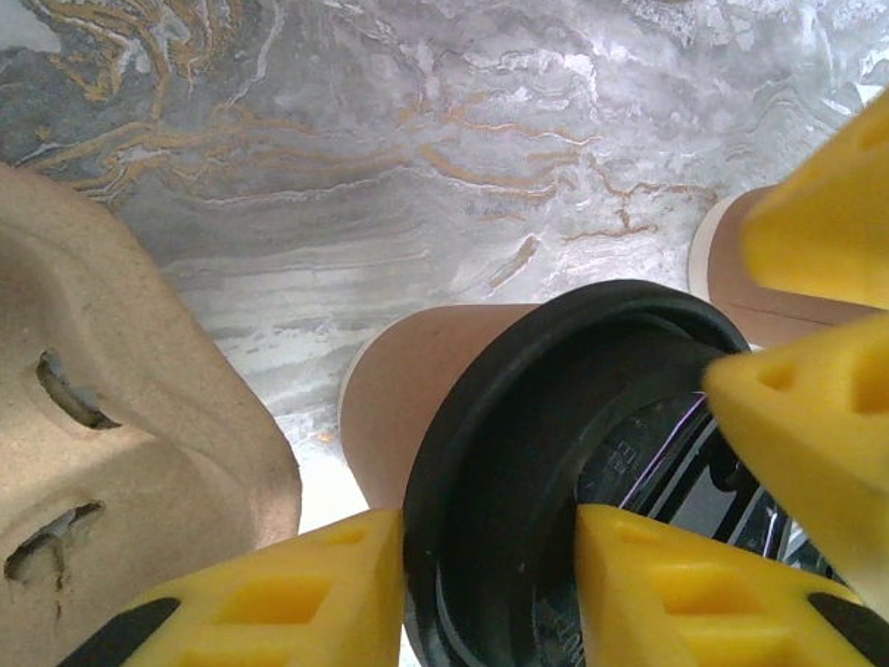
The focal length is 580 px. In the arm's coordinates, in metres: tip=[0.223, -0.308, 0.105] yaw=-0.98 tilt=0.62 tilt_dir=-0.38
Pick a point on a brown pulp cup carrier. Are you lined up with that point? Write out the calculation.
Brown pulp cup carrier: pixel (149, 468)
Spot straight below the gripper: (486, 539)
Offset right in the picture ≈ -0.048 m
Offset up in the picture ≈ -0.004 m
Picture right, in the arm's axes = (cos(yaw), sin(yaw)) = (cos(-0.98), sin(-0.98)) = (0.557, -0.830)
Picture up, in the arm's axes = (-sin(yaw), cos(yaw)) = (0.830, 0.557)
Move = offset right * picture right + offset up * picture up = -0.048 * (0.557, -0.830) + (-0.004) * (0.830, 0.557) = (-0.030, 0.038) m
New position = tip + move = (0.223, -0.308) + (-0.030, 0.038) = (0.193, -0.270) m
Length of the move = sqrt((-0.030)^2 + 0.038^2) = 0.048 m
Lined up (within 0.02 m)? 0.048 >= 0.02, so no
